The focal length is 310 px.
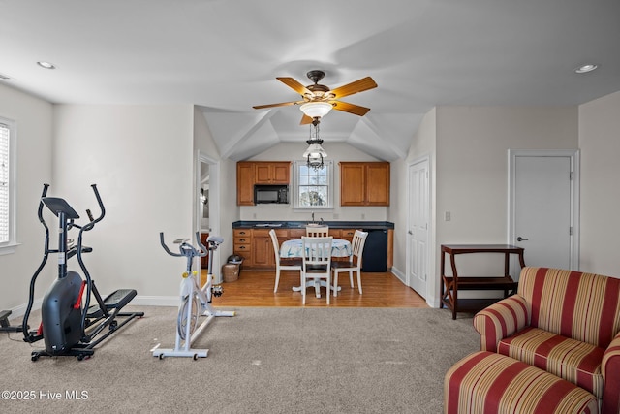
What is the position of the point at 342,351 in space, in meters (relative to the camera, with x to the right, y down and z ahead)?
(0.29, 1.28, 2.73)

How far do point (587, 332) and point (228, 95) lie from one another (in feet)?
12.5

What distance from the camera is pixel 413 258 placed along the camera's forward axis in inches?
193

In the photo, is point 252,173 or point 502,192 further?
point 252,173

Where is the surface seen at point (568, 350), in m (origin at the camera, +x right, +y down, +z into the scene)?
(1.53, 0.85, 1.83)

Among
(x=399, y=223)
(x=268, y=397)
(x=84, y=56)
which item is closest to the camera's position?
(x=268, y=397)

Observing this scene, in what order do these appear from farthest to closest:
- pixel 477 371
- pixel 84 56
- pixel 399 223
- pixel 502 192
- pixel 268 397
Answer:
pixel 399 223 > pixel 502 192 > pixel 84 56 > pixel 268 397 > pixel 477 371

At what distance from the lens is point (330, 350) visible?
275cm

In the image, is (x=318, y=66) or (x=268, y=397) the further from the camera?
(x=318, y=66)

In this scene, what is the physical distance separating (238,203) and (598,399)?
18.7ft

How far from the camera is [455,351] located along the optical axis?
2746mm

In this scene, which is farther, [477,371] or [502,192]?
[502,192]

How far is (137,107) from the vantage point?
3932 mm

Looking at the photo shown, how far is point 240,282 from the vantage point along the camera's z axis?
5.21m

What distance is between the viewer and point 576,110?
3.87m

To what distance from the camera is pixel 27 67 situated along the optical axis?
2830 millimetres

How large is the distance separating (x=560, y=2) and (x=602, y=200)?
2824mm

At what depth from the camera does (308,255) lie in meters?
4.18

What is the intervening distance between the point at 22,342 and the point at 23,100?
2623mm

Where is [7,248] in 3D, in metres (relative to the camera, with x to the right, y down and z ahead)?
(-3.24, 0.45, 3.30)

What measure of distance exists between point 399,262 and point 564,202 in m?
2.55

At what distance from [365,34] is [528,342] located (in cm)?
234

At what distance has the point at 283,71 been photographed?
291 cm
